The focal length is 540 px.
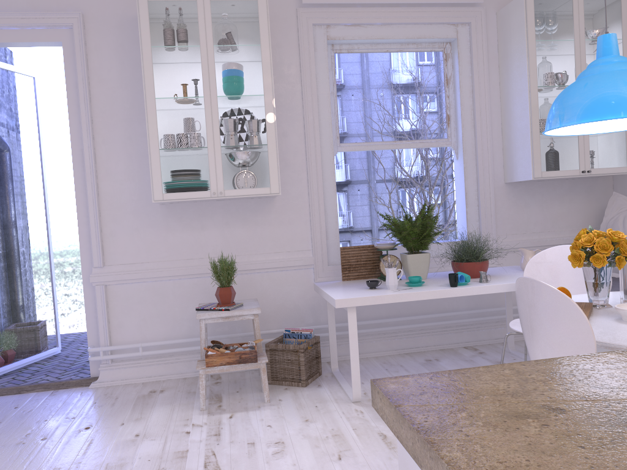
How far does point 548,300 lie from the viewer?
1.81 meters

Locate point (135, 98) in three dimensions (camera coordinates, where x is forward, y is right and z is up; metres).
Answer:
(3.78, -1.24, 0.95)

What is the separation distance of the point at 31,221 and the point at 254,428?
2.84 m

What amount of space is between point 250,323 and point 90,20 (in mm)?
2380

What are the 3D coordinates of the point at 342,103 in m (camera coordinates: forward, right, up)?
(4.17, 0.22, 1.01)

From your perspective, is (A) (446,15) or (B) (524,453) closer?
(B) (524,453)

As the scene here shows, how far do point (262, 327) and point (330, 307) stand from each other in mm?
581

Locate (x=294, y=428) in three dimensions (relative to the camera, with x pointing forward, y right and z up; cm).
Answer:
(281, -10, -100)

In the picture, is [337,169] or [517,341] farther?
[337,169]

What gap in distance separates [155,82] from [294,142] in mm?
1056

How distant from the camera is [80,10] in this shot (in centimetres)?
370

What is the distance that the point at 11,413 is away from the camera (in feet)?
10.9

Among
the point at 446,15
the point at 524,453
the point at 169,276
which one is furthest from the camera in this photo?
the point at 446,15

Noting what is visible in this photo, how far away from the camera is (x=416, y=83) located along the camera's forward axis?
4.25 meters

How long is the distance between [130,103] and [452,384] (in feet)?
11.4

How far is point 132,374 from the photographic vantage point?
12.5 feet

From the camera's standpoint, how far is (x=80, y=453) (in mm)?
2676

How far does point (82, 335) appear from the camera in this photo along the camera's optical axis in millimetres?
5509

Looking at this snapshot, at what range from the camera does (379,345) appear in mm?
4113

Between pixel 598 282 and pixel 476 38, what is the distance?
255 centimetres

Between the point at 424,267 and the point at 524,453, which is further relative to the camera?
the point at 424,267

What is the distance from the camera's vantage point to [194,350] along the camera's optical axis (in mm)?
3845

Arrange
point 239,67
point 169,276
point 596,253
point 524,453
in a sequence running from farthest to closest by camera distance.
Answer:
point 169,276, point 239,67, point 596,253, point 524,453
